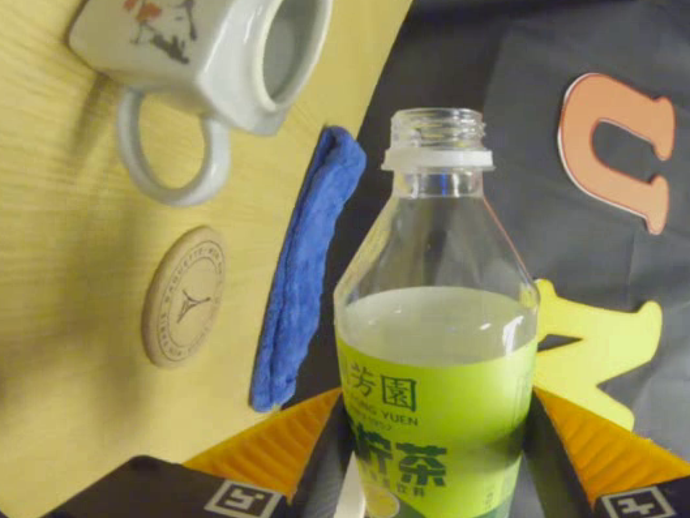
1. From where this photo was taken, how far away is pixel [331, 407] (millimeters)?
131 millimeters
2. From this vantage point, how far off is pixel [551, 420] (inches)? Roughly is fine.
4 inches
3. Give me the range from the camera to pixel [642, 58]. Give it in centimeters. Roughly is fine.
56 centimeters
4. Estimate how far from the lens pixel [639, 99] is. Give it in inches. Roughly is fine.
23 inches
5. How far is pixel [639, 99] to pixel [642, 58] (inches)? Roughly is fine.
4 inches
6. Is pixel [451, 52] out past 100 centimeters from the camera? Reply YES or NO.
NO
